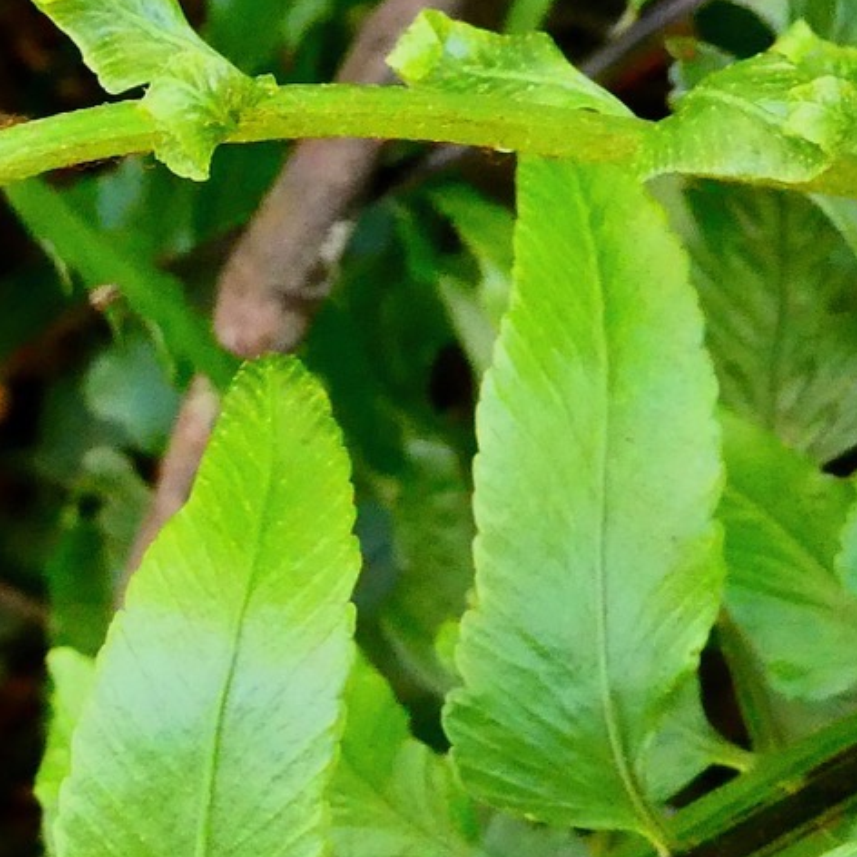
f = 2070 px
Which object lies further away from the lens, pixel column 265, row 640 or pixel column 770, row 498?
Pixel column 770, row 498.
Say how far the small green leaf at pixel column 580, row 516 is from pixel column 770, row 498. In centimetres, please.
2.8 cm.
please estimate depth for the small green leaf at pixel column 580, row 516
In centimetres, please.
16.4 cm.
